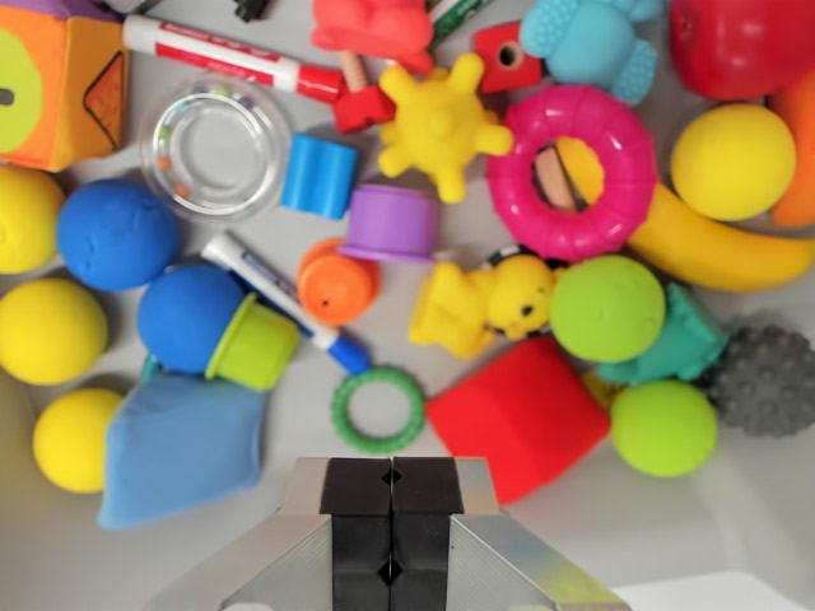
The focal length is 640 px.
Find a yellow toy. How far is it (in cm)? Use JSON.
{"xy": [71, 427], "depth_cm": 38.5}
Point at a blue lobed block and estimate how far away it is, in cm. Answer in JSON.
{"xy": [321, 171], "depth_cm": 35.4}
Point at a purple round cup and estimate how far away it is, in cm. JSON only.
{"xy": [395, 219], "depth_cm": 34.4}
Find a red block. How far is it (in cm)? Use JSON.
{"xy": [525, 414], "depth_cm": 36.8}
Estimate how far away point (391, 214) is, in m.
0.344
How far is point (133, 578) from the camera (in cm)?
38.5
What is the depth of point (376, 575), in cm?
10.3
